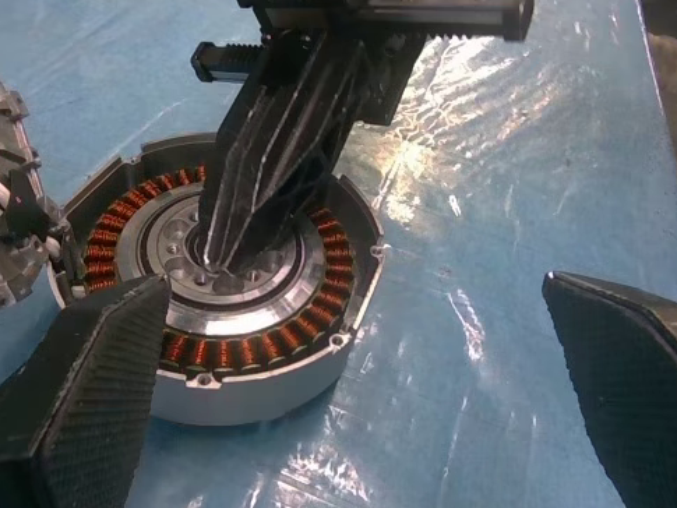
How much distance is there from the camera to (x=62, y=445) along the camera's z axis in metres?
0.058

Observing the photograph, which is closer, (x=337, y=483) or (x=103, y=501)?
(x=103, y=501)

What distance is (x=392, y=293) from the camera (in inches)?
6.98

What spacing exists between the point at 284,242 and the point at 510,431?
0.081 m

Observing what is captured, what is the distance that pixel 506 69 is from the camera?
30.1 centimetres

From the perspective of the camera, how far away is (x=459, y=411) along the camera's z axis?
0.505 feet

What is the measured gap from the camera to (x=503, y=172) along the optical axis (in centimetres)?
23.3

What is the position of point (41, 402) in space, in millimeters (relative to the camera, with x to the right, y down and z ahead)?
(-34, 17, 60)

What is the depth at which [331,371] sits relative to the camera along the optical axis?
14.4 centimetres

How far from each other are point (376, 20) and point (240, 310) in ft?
0.269

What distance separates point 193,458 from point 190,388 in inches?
0.83

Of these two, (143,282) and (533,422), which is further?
(533,422)

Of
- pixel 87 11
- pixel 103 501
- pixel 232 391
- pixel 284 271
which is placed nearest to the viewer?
pixel 103 501

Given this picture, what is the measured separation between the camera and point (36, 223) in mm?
130

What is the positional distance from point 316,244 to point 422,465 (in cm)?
6.4

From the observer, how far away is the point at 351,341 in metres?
0.140

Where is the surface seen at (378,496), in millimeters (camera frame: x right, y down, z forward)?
(10, 59, 135)

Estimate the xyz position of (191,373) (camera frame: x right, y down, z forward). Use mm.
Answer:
(-34, 28, 125)

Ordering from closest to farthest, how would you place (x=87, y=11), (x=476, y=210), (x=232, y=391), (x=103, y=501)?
(x=103, y=501) → (x=232, y=391) → (x=476, y=210) → (x=87, y=11)

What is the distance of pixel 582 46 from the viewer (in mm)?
336

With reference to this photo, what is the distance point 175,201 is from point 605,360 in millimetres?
118

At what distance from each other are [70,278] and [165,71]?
15.5 cm

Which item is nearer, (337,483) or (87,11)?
(337,483)
